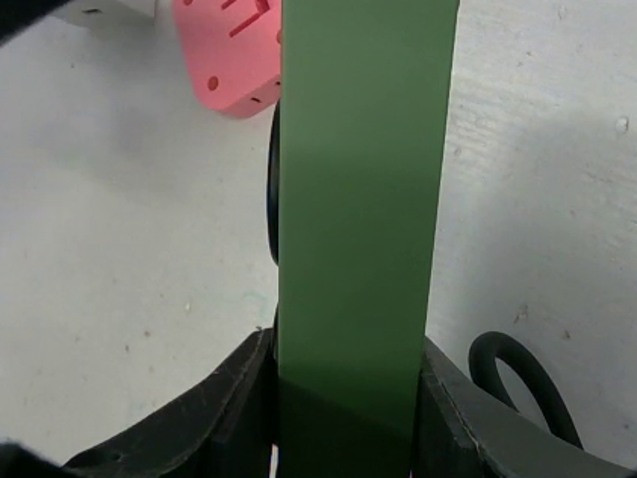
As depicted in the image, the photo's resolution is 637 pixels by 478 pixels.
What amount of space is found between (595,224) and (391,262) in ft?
0.337

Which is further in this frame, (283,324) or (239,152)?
(239,152)

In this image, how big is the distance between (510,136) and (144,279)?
0.175 meters

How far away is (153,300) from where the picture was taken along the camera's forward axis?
27.5 cm

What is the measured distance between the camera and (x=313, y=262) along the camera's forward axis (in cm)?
10.5

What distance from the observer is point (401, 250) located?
0.339ft

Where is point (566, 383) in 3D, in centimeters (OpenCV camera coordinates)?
(7.7, 4.5, 17.8)

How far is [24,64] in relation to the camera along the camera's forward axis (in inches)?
13.24

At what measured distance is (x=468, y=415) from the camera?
0.294 ft

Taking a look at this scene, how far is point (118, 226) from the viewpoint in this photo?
29.0 cm

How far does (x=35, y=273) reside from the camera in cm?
32.3

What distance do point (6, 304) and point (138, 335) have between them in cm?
10.6

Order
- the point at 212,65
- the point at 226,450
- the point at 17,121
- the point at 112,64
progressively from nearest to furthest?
the point at 226,450, the point at 212,65, the point at 112,64, the point at 17,121

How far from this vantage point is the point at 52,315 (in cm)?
31.4

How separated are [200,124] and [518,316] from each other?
158 mm

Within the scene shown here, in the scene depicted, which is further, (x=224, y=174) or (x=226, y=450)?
(x=224, y=174)

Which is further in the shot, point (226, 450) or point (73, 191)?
point (73, 191)

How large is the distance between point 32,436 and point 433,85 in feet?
1.019

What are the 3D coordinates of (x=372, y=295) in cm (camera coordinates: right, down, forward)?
(1.0, 1.0, 10.6)

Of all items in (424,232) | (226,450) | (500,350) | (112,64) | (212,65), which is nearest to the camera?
(226,450)

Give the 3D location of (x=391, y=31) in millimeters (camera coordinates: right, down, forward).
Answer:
(11, -32, 94)

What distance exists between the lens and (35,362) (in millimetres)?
320

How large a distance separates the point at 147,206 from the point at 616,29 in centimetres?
20.3
